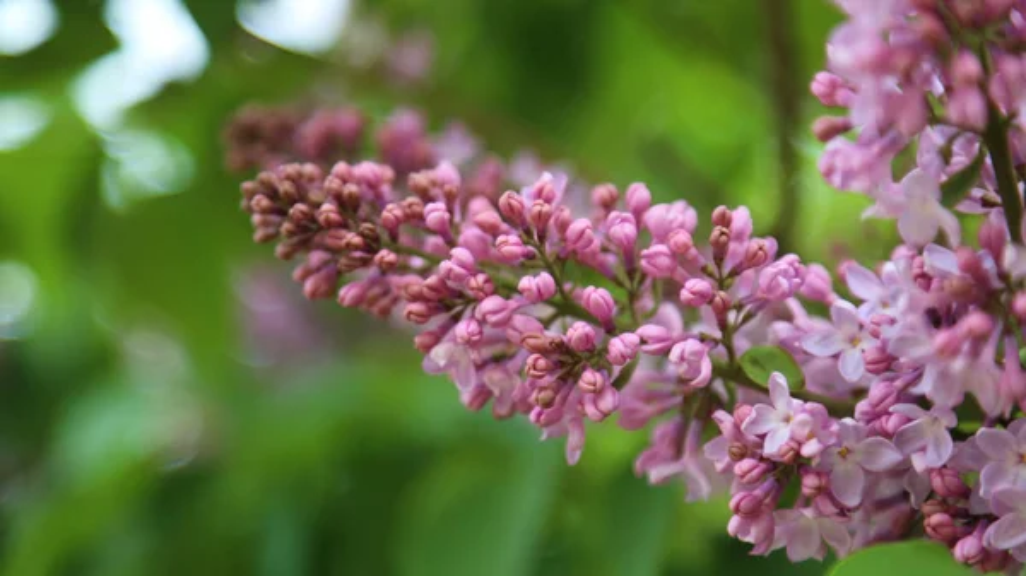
Where along the depth axis is point x=847, y=335, counting from the camera?
Approximately 0.360 m.
How far apart, point to point, are the individual lilac floret seen at x=855, y=460 and the green leaf seen at x=772, y=364?
0.030 m or so.
Estimate depth: the individual lilac floret seen at x=855, y=460.
I'd estimate 0.346 m.
Compute the depth of the green leaf seen at x=772, y=364 in camera coordinates.
About 0.366 m from the camera.
From where this photo was taken, how far away is point x=744, y=311?
I'd estimate 0.377 m.
what depth is point x=831, y=455 at
0.349 m.
What distance is point x=997, y=458 from the camera at?
Around 0.336 m.
